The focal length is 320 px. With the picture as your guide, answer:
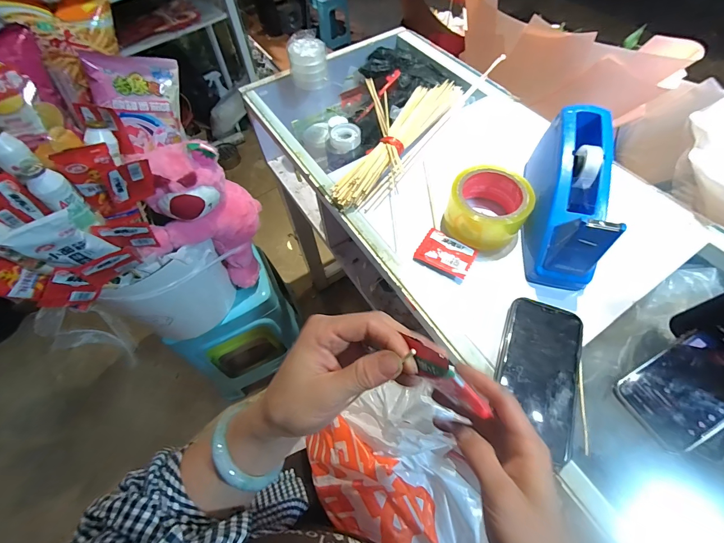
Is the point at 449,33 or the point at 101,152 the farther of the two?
the point at 449,33

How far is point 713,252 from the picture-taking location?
415 millimetres

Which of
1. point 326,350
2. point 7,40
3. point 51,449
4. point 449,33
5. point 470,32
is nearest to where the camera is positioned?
point 326,350

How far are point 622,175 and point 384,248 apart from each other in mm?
394

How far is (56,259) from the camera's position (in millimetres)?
425

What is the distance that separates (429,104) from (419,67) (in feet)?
0.520

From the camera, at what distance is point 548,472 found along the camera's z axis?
227 mm

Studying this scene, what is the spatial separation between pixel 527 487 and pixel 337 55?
0.802 meters

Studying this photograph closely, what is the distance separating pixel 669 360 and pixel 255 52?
2.183 meters

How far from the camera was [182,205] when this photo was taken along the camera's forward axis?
0.510 meters

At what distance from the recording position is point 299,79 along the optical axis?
61.4cm

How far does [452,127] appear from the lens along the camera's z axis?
550 millimetres

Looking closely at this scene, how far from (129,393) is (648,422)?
132.4 centimetres

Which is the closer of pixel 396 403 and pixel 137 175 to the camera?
pixel 396 403

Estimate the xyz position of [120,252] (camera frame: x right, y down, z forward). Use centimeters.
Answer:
(-33.8, -2.6, 45.4)

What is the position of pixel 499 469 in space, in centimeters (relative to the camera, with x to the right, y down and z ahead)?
(9.8, 14.1, 23.1)

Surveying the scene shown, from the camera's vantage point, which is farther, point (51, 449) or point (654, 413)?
point (51, 449)

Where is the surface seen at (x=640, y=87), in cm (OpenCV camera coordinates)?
(61.2, -40.5, 71.3)

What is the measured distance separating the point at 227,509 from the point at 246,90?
26.31 inches

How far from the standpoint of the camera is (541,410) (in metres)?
0.318

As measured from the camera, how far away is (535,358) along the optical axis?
0.342 m

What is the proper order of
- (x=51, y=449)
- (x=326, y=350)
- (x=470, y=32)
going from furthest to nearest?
(x=51, y=449) → (x=470, y=32) → (x=326, y=350)

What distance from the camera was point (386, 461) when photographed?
1.287 feet
